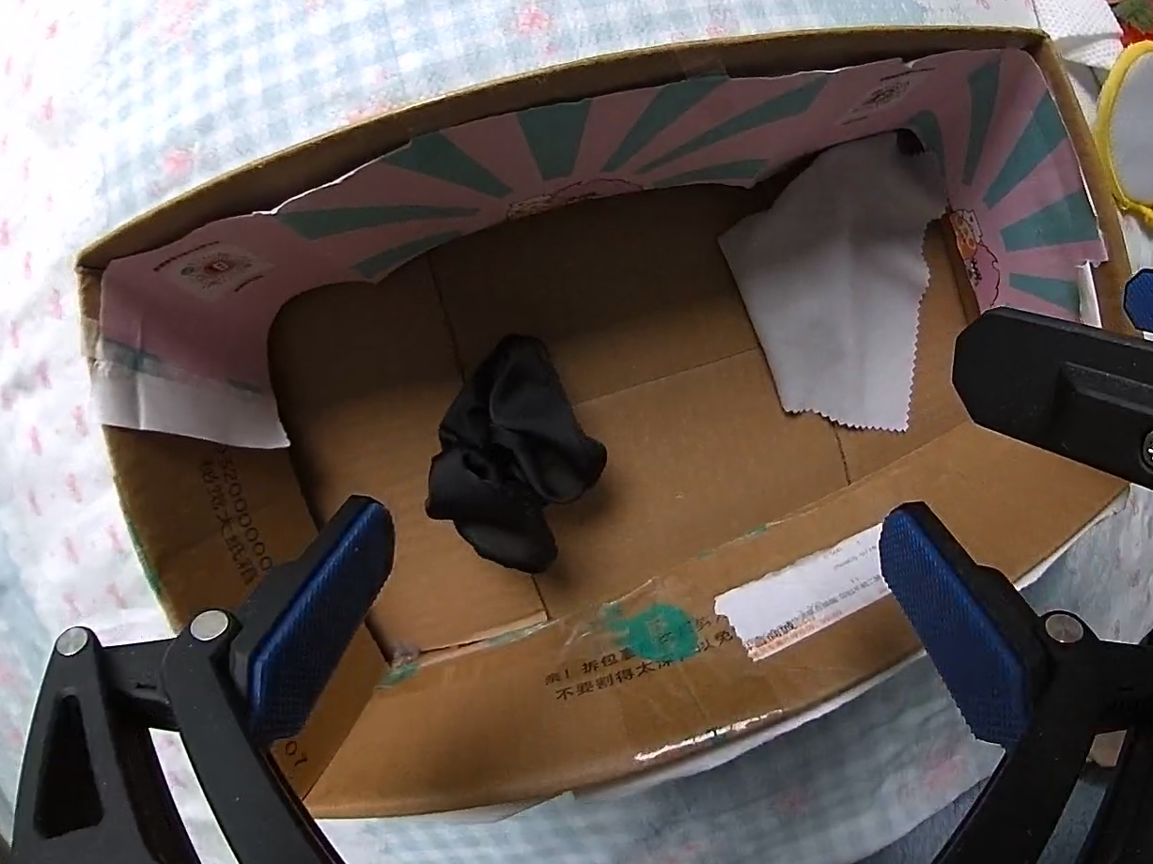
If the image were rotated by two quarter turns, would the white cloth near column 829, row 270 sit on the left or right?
Left
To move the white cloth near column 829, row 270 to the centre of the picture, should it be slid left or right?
Left
